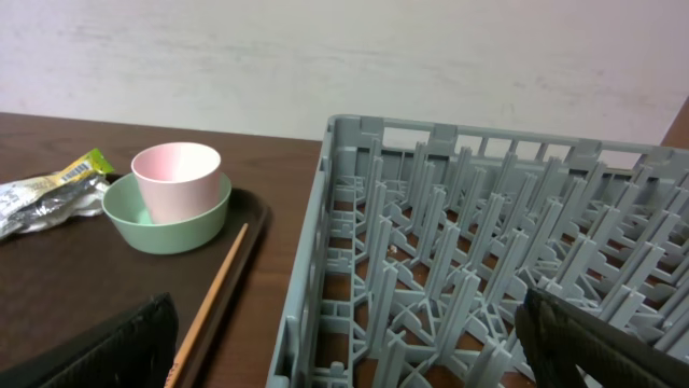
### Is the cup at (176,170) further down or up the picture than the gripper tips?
The cup at (176,170) is further up in the picture.

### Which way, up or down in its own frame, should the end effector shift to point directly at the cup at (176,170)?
Move the gripper down.

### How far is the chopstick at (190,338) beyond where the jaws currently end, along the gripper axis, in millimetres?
Approximately 116 millimetres.

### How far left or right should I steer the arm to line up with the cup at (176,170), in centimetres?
16.7 centimetres left, roughly.

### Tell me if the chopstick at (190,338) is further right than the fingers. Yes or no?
No.

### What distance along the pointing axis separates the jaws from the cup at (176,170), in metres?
0.253 metres or so.

